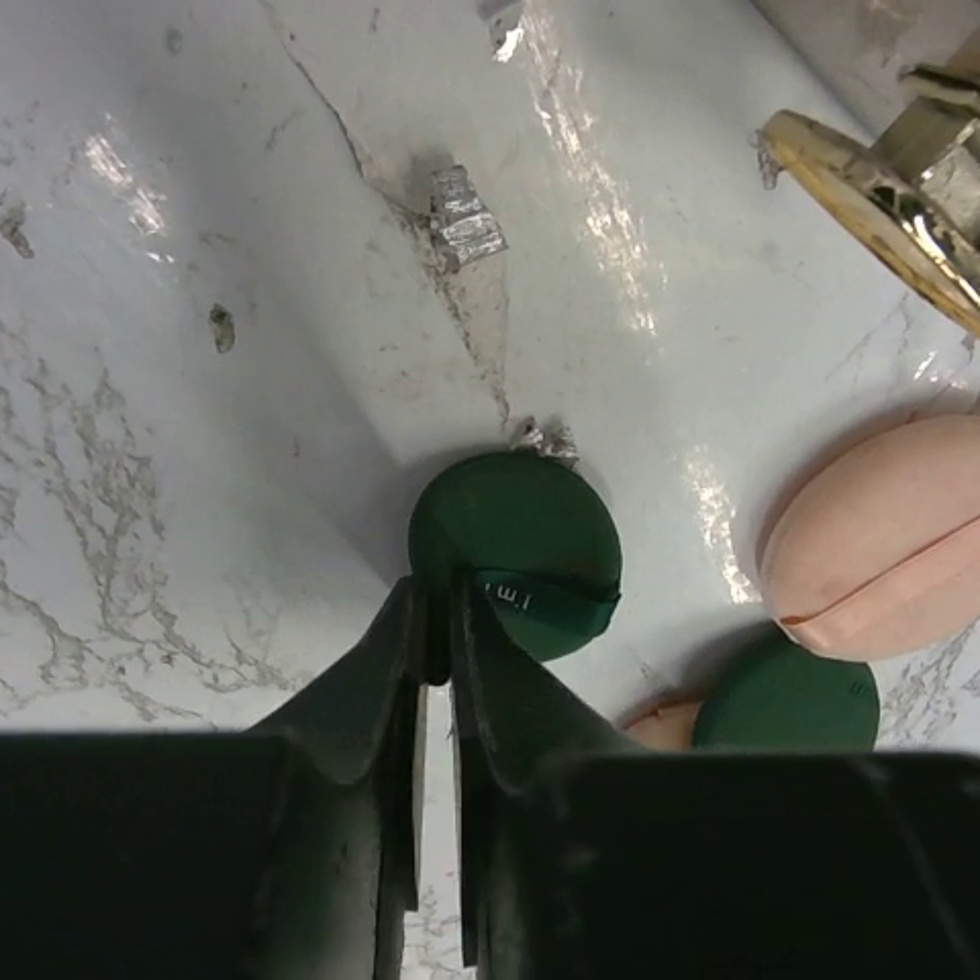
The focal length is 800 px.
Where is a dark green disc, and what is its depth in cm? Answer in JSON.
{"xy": [529, 542], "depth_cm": 13.9}
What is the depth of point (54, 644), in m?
0.148
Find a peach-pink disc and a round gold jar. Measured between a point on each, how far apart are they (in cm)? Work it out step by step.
Peach-pink disc: pixel (666, 719), depth ≈ 18.3 cm
Round gold jar: pixel (897, 225), depth ≈ 7.7 cm
Gap across the image ≈ 7.8 cm
Depth gap = 18.3 − 7.7 = 10.6 cm
Distance = √(gap across the image² + depth gap²) = √(7.8² + 10.6²) = 13.2 cm
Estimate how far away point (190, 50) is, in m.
0.096
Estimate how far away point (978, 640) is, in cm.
19.6
